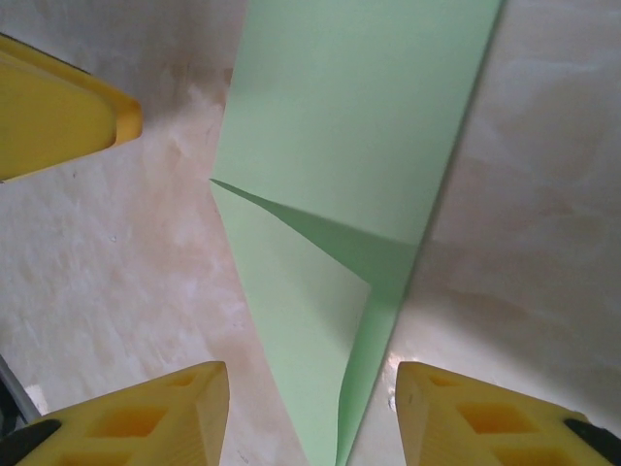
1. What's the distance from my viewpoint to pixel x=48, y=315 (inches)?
roughly 10.8 inches
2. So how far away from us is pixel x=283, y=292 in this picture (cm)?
roughly 15.2 centimetres
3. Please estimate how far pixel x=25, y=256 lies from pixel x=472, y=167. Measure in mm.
roughly 323 millimetres
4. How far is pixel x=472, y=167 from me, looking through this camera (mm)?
roughly 110 millimetres
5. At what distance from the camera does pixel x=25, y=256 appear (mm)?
roughly 290 millimetres
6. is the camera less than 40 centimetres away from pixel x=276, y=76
yes
